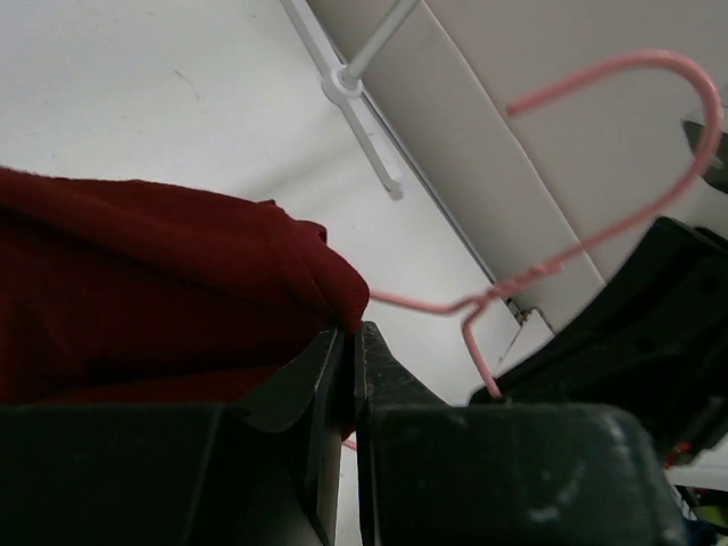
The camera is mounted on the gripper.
Depth reading at the t-shirt at (160, 286)?
Answer: 165mm.
Depth reading at the hook at (711, 114)?
Answer: 172mm.
Depth reading at the spot at (231, 155)?
Answer: 537mm.
Depth reading at the spot at (96, 31)?
Answer: 484mm.
Depth reading at the spot at (230, 178)?
Answer: 525mm.
Depth reading at the spot at (225, 132)?
Answer: 541mm.
So which is further, the spot at (356, 231) or the spot at (267, 237)?
Answer: The spot at (356, 231).
distance from camera to the spot at (192, 73)?
Answer: 540mm.
